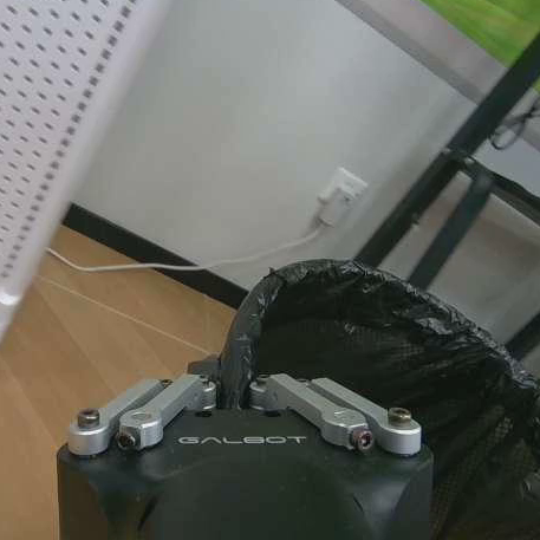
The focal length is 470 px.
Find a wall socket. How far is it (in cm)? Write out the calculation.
Location: (345, 188)
Endpoints: (321, 220), (354, 175)
Span in the image = √((354 − 321)² + (220 − 175)²) = 56 px
True span ≈ 12.6 cm
Distance from the camera = focal length × true span ÷ span in the image = 470 × 12.6 ÷ 56 = 105.8 cm
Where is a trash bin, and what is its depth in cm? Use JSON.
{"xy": [347, 321], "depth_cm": 28.0}
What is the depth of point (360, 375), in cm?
28.0
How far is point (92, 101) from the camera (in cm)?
46.3
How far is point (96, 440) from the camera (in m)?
0.14
